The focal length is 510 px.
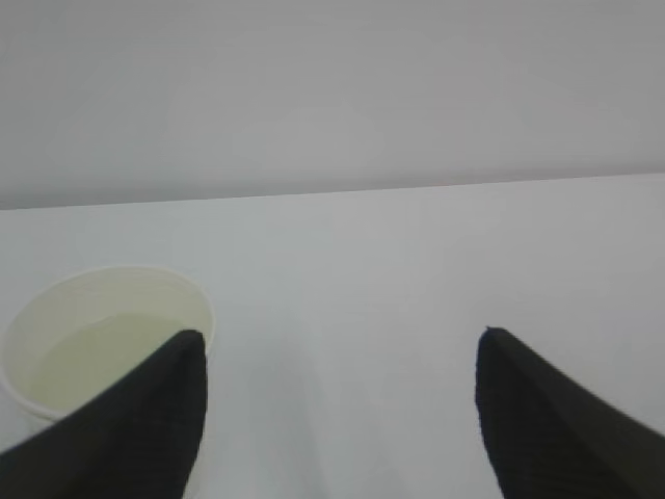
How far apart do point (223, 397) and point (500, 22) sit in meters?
0.346

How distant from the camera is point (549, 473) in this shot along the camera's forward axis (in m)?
0.082

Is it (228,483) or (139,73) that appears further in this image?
(139,73)

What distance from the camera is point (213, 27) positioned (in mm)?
355

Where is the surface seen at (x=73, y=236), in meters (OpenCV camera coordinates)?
(-0.178, 0.002, 0.354)

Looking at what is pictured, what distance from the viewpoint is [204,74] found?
0.372m

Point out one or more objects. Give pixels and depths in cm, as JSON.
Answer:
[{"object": "paper cup", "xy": [99, 338], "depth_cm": 19.5}]

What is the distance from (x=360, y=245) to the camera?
14.83 inches

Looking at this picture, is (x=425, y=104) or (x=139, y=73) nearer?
(x=139, y=73)

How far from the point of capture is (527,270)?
369 millimetres

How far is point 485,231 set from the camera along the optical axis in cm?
41.1

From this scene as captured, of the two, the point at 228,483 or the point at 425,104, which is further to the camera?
the point at 425,104

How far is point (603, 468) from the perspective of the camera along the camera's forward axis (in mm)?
69

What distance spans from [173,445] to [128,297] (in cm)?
12.3

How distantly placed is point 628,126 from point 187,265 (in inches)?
17.51

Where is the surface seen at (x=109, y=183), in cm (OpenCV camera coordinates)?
(-17.6, -3.9, 40.6)

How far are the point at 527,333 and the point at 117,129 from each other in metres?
0.318

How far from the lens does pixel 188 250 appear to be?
1.161ft
